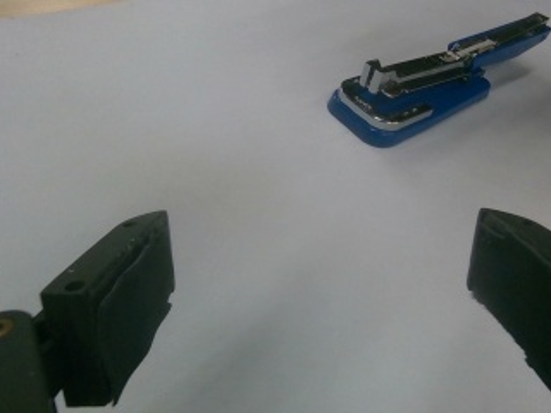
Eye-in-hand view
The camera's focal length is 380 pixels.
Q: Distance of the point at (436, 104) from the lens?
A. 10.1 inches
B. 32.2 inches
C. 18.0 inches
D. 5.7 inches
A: A. 10.1 inches
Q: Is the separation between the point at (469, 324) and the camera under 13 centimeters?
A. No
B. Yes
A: A. No
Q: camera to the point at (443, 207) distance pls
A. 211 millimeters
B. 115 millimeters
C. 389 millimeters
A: A. 211 millimeters
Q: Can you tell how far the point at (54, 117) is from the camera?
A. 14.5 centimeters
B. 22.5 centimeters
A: B. 22.5 centimeters
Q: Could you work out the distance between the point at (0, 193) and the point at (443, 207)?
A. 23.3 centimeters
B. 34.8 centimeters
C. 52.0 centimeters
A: A. 23.3 centimeters
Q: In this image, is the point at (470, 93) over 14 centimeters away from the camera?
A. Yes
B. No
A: A. Yes
